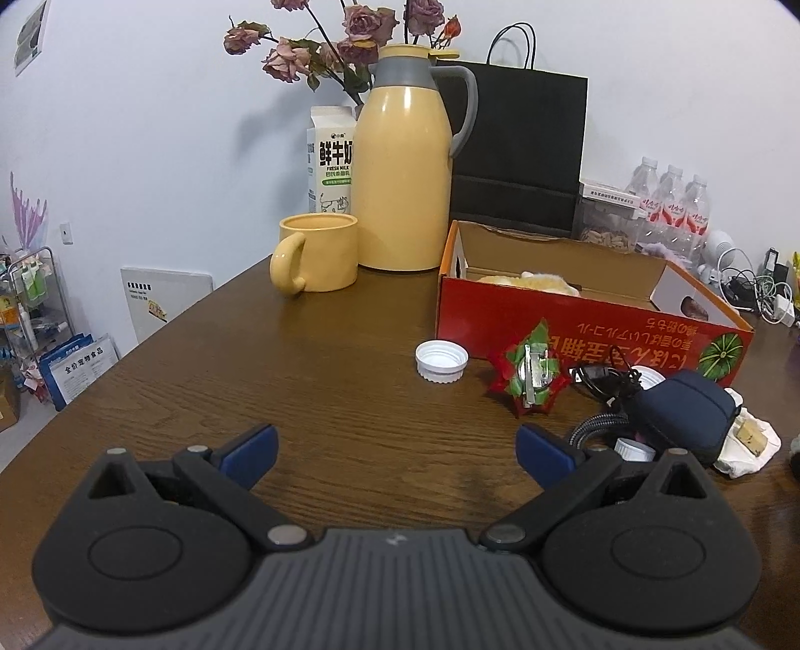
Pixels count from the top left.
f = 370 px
In this photo, which way should my eyes move to go from the white bottle cap located at 441,360 to the yellow mug, right or left?
Answer: left
Starting at the yellow mug in the picture, which horizontal direction leads away from the white bottle cap located at 441,360, right or left?
Answer: left
If the yellow thermos jug were packed so it is in the same image column as the red-green foil star, would that mean pushing it left?
Answer: no
If the red-green foil star and the yellow thermos jug swapped places, would the red-green foil star look bigger to the camera afterward?
Answer: no
Is the red-green foil star's pixel x-coordinate greater than half the image width?
Answer: yes
Assuming they are the same real size, which would fill less of this camera's frame, the red-green foil star or the yellow thermos jug?
Answer: the yellow thermos jug
